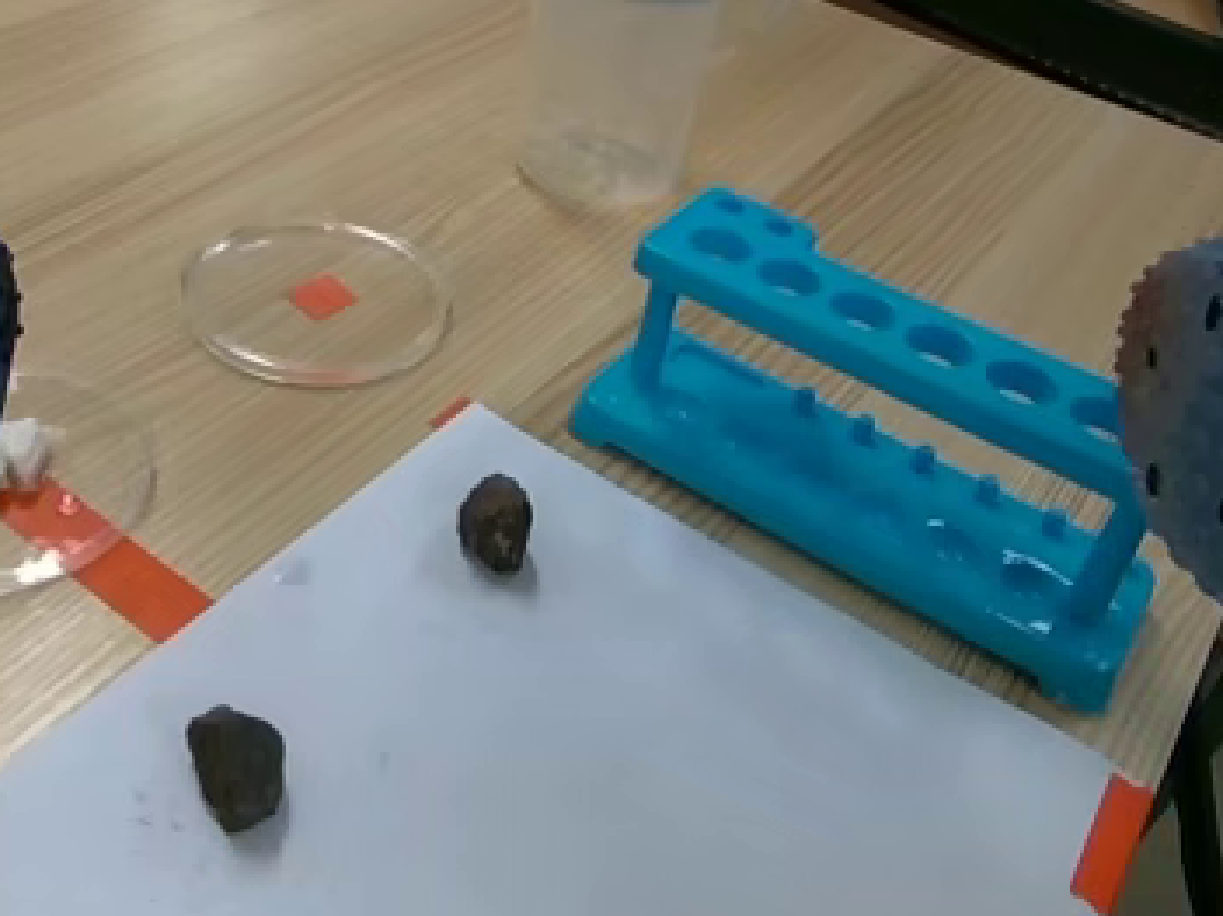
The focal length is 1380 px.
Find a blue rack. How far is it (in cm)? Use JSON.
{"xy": [1054, 597], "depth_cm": 36.8}
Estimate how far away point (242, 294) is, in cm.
47.2
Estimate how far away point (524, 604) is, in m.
0.368
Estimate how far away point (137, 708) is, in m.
0.328
